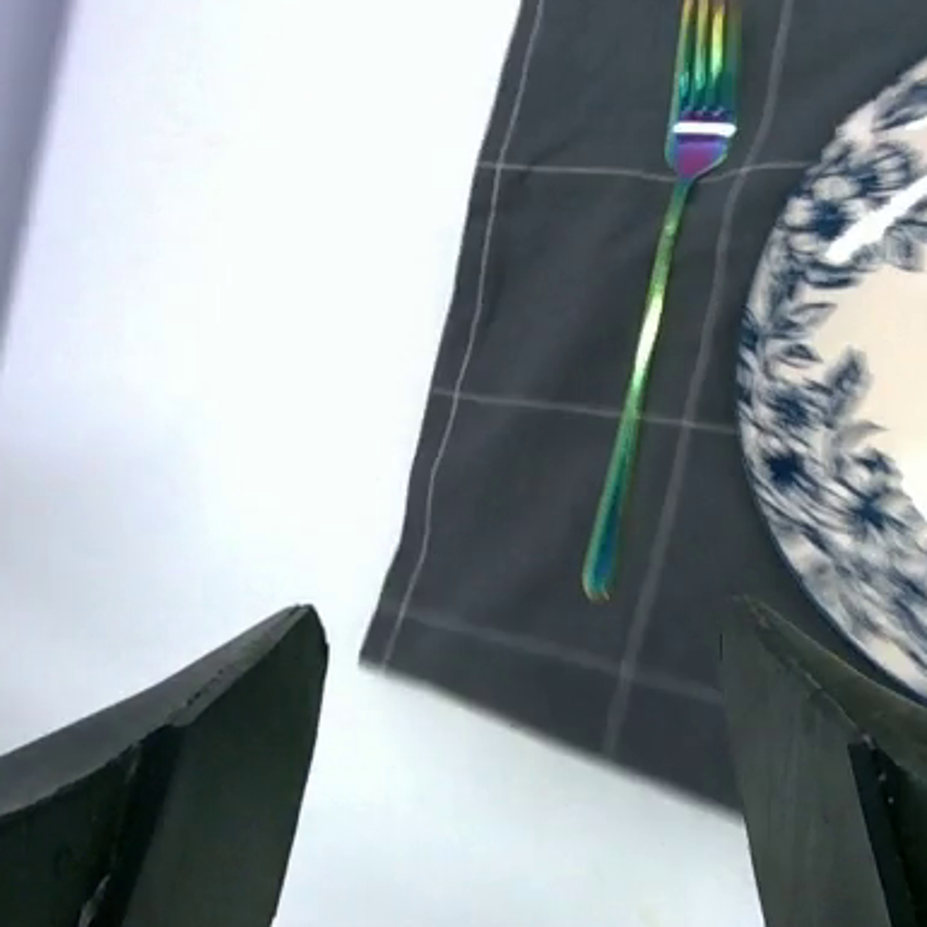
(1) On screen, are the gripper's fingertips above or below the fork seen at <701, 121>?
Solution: In the picture, the gripper's fingertips are below the fork seen at <701, 121>.
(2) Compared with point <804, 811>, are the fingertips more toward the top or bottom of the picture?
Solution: The fingertips are nearer the top of the picture than point <804, 811>.
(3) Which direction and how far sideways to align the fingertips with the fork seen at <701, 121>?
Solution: Estimate: 0.057 m to the right.
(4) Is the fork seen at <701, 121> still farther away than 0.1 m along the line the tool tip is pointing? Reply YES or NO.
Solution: YES
